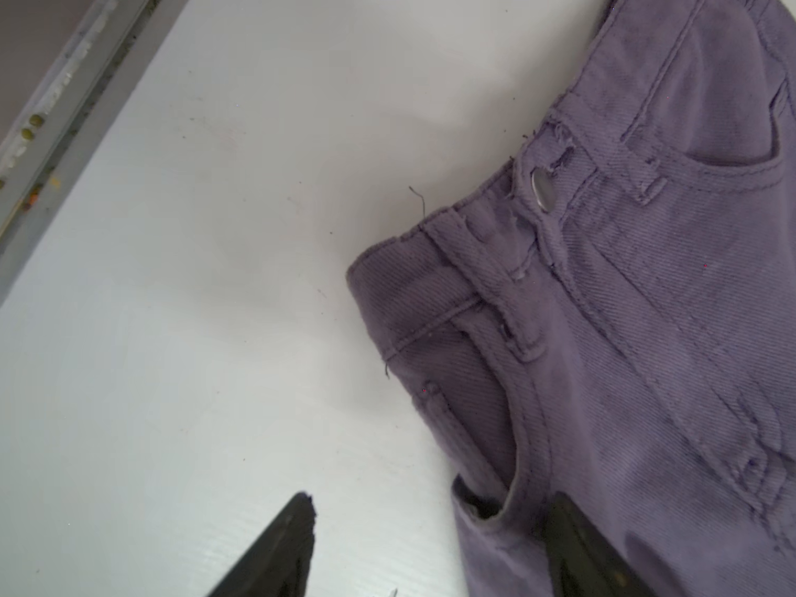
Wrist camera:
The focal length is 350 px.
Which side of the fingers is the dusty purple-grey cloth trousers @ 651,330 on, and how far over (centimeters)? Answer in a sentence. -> Compared with the fingertips, the dusty purple-grey cloth trousers @ 651,330 sits off to the side by 9.1 cm to the right.
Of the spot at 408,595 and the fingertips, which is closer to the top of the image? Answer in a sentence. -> The fingertips are closer to the top edge than the spot at 408,595.
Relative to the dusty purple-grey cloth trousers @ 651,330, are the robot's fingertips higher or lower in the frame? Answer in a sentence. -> The robot's fingertips are lower in the frame.
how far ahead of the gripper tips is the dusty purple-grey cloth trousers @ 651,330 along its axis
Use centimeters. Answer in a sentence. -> Only counting the approach direction, the dusty purple-grey cloth trousers @ 651,330 is forward of the fingertip plane by 6.1 cm.
